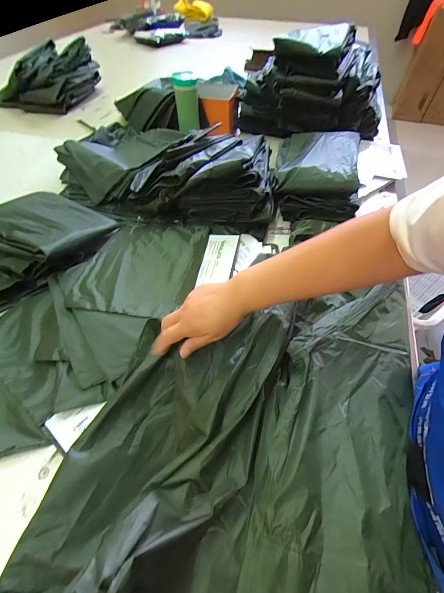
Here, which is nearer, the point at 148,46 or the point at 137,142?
the point at 137,142

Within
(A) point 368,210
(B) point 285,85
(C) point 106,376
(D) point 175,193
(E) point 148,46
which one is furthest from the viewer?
(E) point 148,46

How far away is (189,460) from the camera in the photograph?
1.096ft

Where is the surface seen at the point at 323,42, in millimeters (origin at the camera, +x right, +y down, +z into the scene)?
(314, -786, 835)

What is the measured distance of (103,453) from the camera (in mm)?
350

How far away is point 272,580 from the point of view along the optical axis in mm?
279

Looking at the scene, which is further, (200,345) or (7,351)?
(7,351)

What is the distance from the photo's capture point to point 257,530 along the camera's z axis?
1.007ft

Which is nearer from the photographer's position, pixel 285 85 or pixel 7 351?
pixel 7 351

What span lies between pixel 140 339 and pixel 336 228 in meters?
0.332

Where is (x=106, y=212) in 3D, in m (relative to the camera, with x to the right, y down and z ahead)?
(-0.298, -0.214, 0.701)

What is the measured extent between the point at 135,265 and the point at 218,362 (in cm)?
27.6

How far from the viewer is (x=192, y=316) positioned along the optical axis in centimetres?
37.1

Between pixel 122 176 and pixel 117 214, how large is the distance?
9.1cm

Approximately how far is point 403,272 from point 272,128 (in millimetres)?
854

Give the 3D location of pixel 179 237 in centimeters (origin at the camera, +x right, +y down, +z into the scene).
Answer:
(-9.5, -13.1, 60.2)

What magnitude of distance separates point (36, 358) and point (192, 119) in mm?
854

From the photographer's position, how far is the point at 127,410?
1.264 feet

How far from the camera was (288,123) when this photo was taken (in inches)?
35.89

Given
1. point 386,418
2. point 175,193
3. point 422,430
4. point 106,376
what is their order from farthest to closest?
point 175,193 > point 106,376 > point 386,418 > point 422,430

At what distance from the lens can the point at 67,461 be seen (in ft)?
1.122

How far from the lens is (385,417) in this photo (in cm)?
37.9

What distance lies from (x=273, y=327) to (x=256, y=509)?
228 mm
